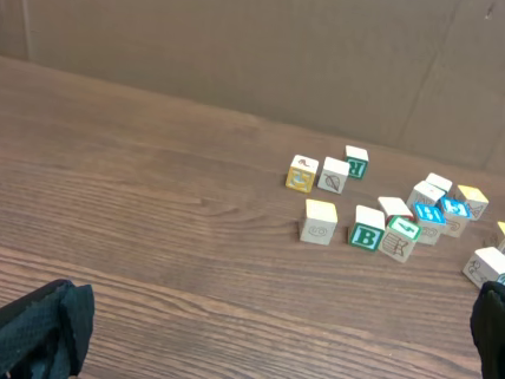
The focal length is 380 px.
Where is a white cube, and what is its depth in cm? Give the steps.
Pixel: (491, 267)
Opposite edges: (477, 284), (502, 255)
Size in pixels = sqrt((502 - 477)^2 + (284 - 255)^2) = 38 px
True size: about 3.8 cm
Distance = focal length * true size / size in pixels = 380 * 3.8 / 38 = 38.0 cm
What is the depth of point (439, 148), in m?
0.624
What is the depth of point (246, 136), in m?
0.553
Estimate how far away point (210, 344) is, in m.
0.266
